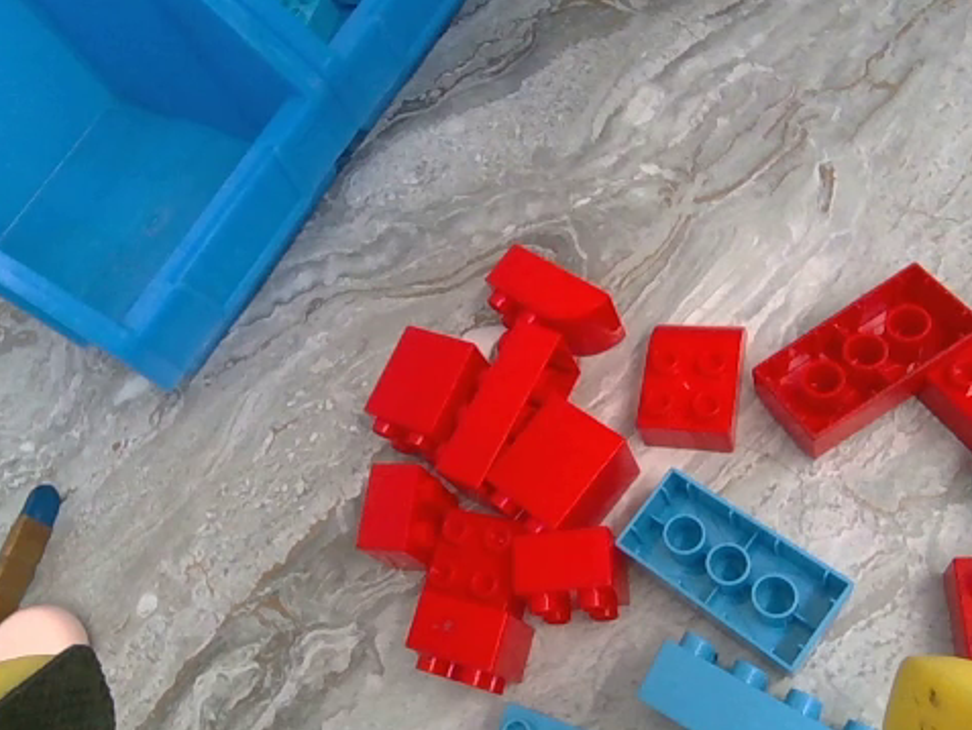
To drag the glossy red brick at x=695, y=363 away from the centre of the photo, which way should it be pulled, left or right? Return JSON.
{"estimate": "right"}
If I drag the red lego at x=858, y=363 straight toward the glossy red brick at x=695, y=363, which way does it move in the image, right or left? Return JSON.
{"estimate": "left"}
If this photo were rotated 180 degrees, which side would the red lego at x=858, y=363 be on, right or left? Return JSON.
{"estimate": "left"}
